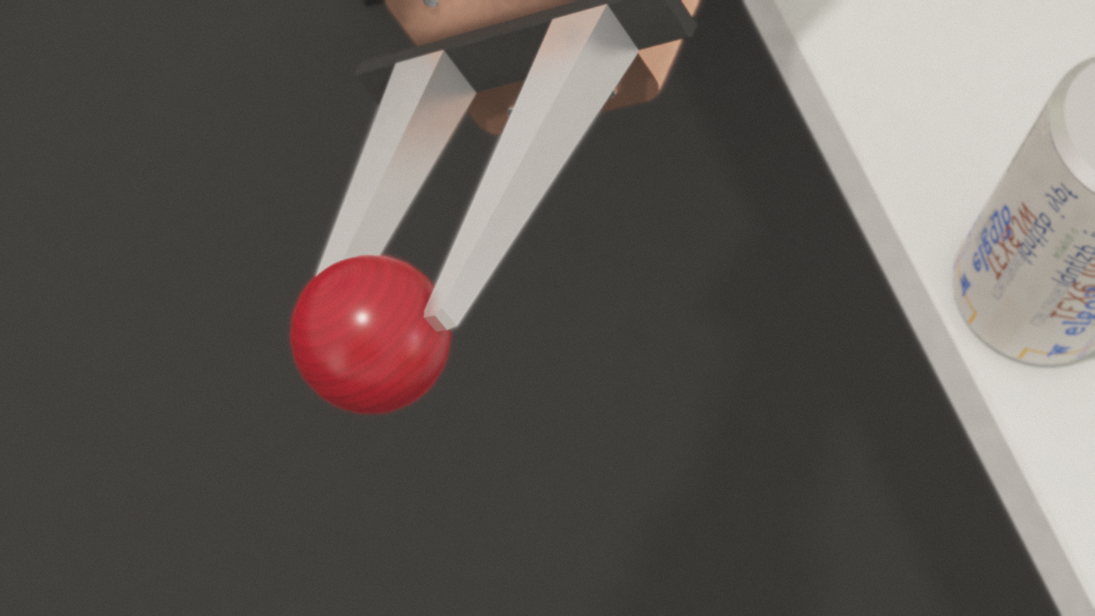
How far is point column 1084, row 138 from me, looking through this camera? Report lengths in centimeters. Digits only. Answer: 65
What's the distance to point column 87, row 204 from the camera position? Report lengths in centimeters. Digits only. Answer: 142
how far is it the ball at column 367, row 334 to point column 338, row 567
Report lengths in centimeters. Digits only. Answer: 87
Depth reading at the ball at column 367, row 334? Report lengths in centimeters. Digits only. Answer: 46
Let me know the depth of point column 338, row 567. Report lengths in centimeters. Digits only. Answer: 131
